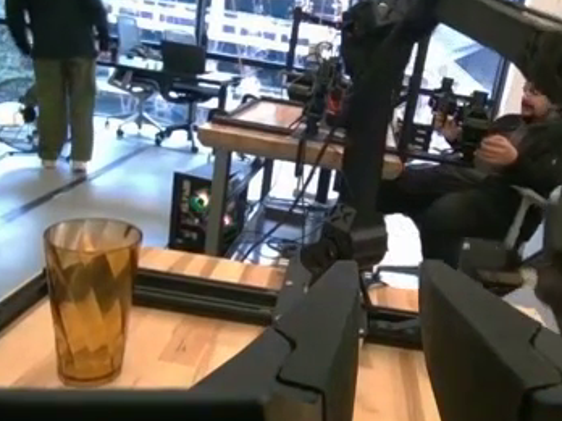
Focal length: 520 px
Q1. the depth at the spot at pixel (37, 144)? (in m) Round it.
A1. 3.83

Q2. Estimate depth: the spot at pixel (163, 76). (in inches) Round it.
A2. 159

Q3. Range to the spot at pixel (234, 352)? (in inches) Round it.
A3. 25

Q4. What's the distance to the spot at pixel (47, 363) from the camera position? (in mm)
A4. 593

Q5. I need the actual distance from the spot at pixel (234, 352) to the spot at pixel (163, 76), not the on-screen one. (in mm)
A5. 3679

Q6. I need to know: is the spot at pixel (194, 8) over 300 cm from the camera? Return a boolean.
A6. True

